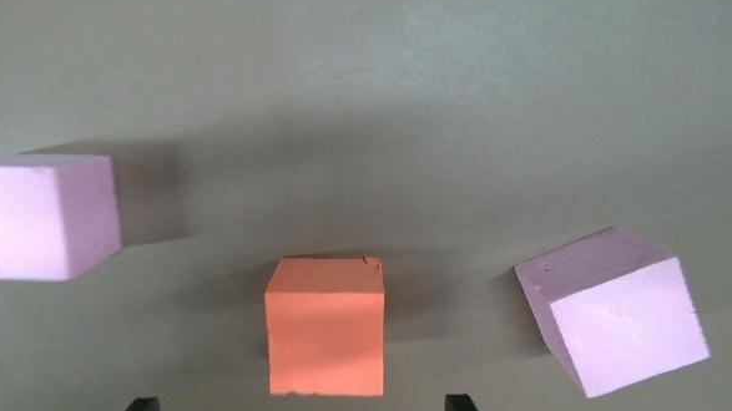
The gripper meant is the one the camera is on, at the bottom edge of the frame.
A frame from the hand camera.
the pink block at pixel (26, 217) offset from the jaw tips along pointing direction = 8.8cm
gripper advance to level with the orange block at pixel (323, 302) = 8.5cm
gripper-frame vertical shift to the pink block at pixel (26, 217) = Up: 5.5cm
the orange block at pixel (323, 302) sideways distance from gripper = Right: 0.5cm
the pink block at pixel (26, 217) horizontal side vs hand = Left
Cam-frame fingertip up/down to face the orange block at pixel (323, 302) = Up
